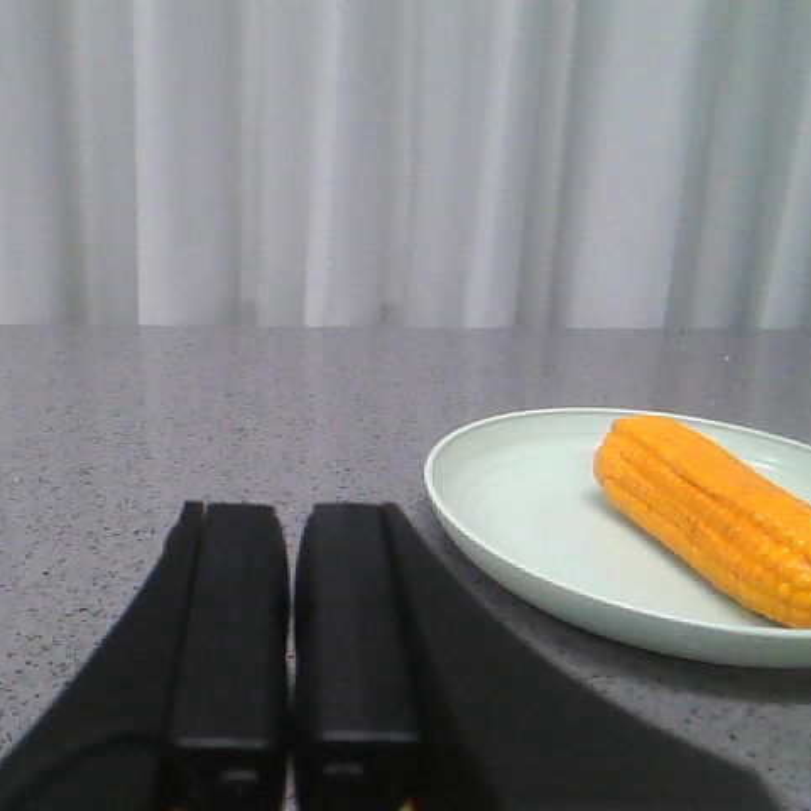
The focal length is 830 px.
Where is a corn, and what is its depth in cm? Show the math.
Pixel: (720, 516)
Endpoints: (695, 570), (758, 474)
Apparent size = sqrt((758 - 695)^2 + (570 - 474)^2) = 115 px
True size: about 4.3 cm
Depth = focal length * true size / apparent size = 830 * 4.3 / 115 = 31.0 cm
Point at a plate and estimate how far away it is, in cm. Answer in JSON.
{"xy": [514, 506], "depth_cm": 37.6}
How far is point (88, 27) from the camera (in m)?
0.669
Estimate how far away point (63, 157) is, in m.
0.697
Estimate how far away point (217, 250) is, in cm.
72.2
